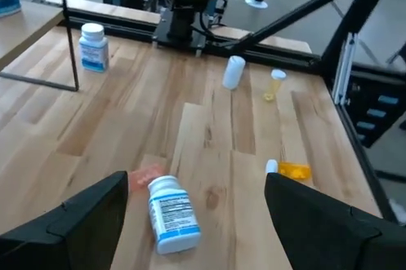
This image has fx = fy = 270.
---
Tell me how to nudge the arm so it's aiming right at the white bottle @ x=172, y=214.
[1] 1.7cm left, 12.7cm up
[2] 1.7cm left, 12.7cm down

[2]

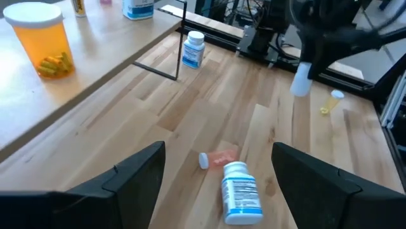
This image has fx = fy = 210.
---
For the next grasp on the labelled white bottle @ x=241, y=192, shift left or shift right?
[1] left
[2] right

[2]

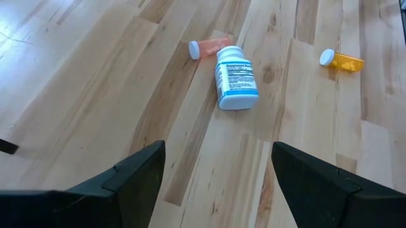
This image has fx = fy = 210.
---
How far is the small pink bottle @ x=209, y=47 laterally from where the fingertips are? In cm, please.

0.3cm left

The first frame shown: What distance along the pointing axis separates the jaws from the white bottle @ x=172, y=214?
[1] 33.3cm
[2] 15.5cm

[2]

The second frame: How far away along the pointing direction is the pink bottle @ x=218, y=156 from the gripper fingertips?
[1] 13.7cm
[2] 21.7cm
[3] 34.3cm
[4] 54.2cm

[2]

